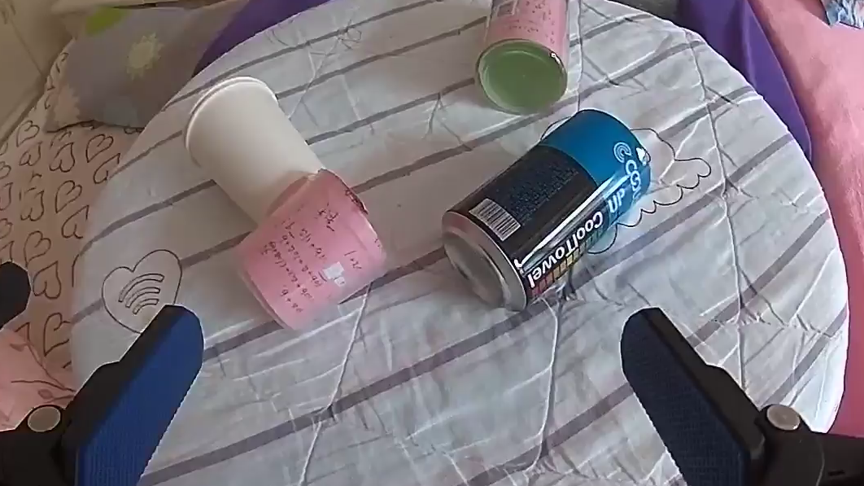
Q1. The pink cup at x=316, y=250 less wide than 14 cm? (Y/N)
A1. Y.

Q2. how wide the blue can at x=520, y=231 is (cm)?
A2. 5.8 cm.

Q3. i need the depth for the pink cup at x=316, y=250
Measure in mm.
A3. 232 mm.

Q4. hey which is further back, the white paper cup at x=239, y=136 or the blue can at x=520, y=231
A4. The white paper cup.

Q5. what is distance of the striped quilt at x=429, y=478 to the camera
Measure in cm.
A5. 20.1 cm.

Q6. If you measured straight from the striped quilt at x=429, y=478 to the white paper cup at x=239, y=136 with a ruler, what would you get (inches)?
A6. 8.5 in.

